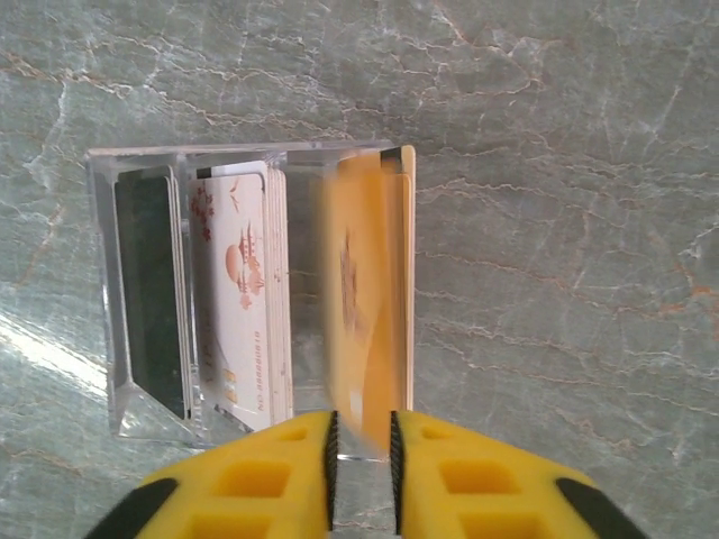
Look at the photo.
Distance from camera: which is greater, point [234, 463] or point [635, 89]?
A: point [234, 463]
B: point [635, 89]
B
Distance of point [602, 182] from the lens?
A: 19.8 centimeters
B: 12.5 centimeters
C: 7.9 centimeters
D: 5.0 centimeters
A
What's the range from the camera to point [689, 430]?
A: 10.2 centimeters
B: 46.9 centimeters
C: 21.9 centimeters
C
Which is closer to the camera if you compare point [270, 354] and point [576, 481]?
A: point [270, 354]
B: point [576, 481]
B
In this picture, how far from the camera is point [302, 485]?
A: 27.9 centimeters
B: 6.2 centimeters
C: 13.1 centimeters
D: 2.9 centimeters
B
